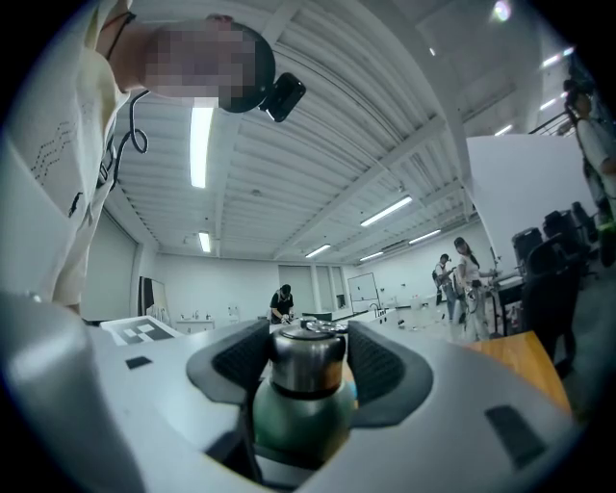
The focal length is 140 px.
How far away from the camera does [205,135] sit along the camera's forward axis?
917mm

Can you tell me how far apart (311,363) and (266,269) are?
4.394 m

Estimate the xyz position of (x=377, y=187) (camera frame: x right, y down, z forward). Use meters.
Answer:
(1.121, -0.953, 2.155)

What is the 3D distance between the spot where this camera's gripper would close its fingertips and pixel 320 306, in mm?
4553

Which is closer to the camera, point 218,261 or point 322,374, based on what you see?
point 322,374

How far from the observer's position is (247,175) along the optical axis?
1714mm

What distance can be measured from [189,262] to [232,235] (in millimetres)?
1667

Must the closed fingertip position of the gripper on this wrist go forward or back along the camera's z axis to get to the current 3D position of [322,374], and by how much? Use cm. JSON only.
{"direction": "back", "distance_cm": 3.0}

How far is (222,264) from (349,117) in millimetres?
4198

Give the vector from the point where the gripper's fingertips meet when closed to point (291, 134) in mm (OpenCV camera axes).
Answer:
(-183, -1228, 1203)

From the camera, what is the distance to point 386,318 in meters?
2.378

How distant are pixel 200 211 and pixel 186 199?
34.7 cm

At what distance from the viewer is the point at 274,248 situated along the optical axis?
409.2 cm

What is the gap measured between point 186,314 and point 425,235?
6.786 meters

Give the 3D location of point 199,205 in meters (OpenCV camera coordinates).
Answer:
(-1.771, -0.647, 1.984)

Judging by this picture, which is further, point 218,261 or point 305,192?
point 218,261

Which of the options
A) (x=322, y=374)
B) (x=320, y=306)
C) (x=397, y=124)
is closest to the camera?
(x=322, y=374)

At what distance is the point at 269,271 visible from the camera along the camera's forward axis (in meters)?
4.251

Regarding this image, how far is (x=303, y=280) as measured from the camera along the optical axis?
15.096 feet

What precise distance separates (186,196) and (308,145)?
1909 mm

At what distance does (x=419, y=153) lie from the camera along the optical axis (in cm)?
152.9

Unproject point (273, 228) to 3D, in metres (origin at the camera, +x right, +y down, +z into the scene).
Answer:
(-0.763, -0.364, 3.073)

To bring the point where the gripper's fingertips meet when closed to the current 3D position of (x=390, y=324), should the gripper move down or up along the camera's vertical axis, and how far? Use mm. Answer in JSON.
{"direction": "down", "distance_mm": 1455}

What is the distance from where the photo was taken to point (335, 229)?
11.080ft

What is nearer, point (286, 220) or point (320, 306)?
point (286, 220)

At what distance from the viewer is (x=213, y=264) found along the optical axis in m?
3.559

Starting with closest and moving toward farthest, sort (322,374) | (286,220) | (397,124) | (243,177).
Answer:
(322,374), (397,124), (243,177), (286,220)
